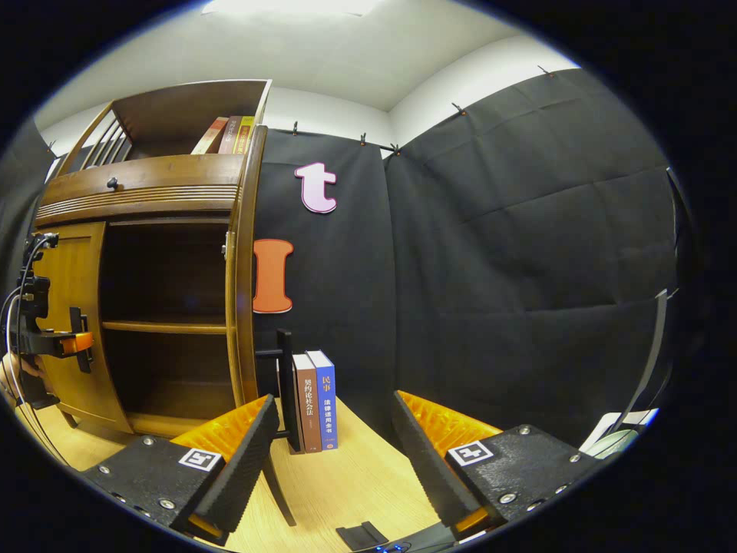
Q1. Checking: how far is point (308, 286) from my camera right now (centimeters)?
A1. 99 cm

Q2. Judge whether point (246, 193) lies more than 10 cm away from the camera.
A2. yes

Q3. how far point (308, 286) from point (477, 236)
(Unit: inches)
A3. 27 in

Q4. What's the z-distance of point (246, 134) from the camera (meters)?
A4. 0.56 m

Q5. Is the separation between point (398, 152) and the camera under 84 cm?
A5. no

